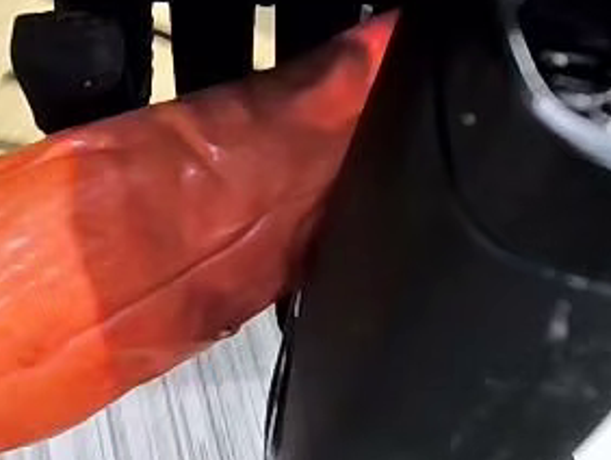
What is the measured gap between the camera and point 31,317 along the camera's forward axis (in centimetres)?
8.8

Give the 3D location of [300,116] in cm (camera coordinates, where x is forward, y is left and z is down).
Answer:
(9.8, 0.1, -1.7)

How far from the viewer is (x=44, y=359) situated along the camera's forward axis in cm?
9.0

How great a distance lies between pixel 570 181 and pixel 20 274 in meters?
0.069

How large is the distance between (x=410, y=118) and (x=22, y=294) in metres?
0.057

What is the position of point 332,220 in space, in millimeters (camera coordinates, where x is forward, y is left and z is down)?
(78, -3, -1)

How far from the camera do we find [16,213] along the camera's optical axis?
8.8 cm

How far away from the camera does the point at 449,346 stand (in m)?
0.068

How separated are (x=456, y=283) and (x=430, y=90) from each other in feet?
0.060

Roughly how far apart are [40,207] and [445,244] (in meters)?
0.056

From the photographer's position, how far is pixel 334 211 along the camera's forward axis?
3.05 inches

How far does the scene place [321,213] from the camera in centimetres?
9.8

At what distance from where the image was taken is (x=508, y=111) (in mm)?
54

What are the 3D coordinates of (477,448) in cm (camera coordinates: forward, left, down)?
(7.6, -1.9, 2.4)

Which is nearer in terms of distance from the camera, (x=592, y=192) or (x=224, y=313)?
(x=592, y=192)

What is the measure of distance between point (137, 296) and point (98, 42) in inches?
1.62

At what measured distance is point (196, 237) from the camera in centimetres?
9.2

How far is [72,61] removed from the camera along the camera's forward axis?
0.102 meters
